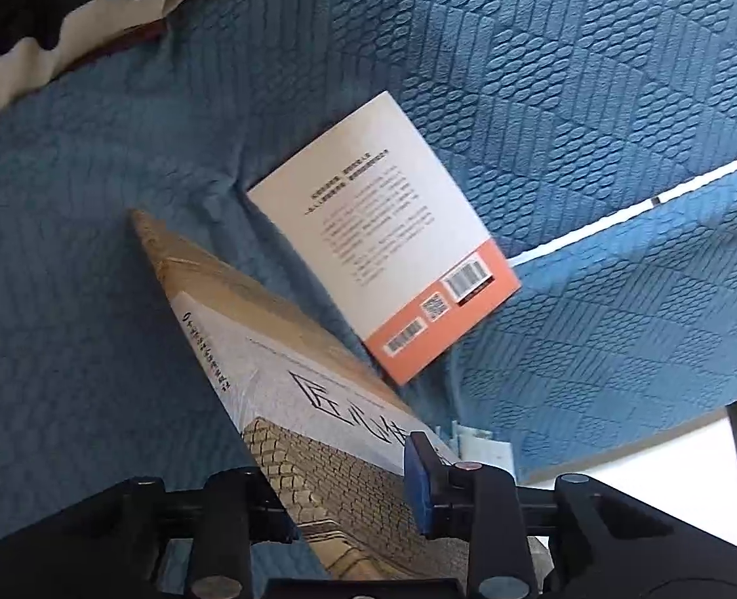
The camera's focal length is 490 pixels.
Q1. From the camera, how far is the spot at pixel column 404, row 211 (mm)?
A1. 404 millimeters

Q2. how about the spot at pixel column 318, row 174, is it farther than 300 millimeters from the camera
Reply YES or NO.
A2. YES

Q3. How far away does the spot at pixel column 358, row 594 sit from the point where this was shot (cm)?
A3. 6 centimeters

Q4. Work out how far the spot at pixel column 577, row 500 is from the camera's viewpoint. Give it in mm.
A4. 84 millimeters

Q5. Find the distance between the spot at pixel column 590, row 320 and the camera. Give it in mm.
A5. 453 millimeters

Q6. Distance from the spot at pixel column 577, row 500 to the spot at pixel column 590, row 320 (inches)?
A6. 16 inches

